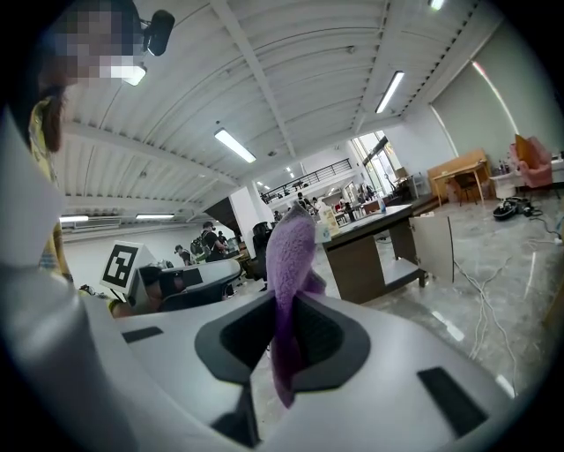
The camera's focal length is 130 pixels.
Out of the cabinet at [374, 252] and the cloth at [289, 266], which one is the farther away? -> cabinet
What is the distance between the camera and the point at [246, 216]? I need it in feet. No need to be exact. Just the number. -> 14
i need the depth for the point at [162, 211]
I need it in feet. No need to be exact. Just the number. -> 10
